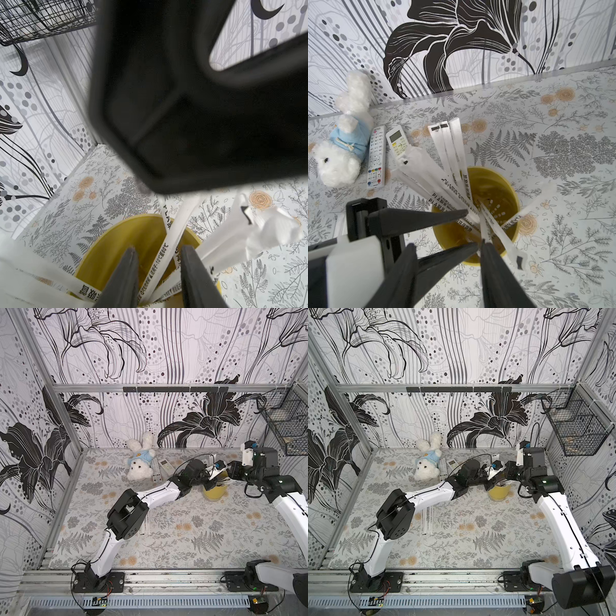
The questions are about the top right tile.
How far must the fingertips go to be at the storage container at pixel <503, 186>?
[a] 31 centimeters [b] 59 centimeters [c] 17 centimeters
[c]
